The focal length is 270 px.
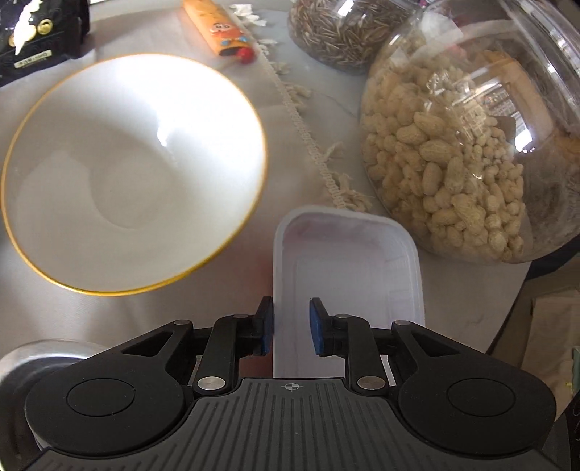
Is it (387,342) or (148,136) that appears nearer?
(387,342)

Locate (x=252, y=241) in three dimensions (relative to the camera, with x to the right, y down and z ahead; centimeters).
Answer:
(-2.8, 0.2, 19.4)

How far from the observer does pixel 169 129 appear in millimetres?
160

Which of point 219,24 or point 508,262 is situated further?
point 219,24

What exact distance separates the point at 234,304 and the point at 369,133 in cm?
18.5

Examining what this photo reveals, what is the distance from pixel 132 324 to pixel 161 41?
291 mm

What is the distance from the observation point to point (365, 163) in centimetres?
25.7

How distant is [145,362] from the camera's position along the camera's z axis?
2.46 inches

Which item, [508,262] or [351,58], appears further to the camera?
[351,58]

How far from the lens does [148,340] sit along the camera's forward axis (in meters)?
0.077

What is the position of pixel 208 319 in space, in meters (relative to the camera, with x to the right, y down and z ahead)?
(-0.054, 0.053, 0.167)

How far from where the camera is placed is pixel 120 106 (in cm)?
13.9

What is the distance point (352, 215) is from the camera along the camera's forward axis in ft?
0.592

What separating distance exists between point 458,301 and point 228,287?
26.3 centimetres

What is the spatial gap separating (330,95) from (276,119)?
0.095 m

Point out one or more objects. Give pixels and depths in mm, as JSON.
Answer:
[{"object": "orange packet", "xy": [221, 32], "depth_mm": 231}, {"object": "white tray", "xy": [347, 275], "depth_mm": 197}, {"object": "gold-rimmed white bowl", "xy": [133, 170], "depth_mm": 173}]

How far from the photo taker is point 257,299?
0.603 ft

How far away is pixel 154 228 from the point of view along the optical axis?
6.48 inches
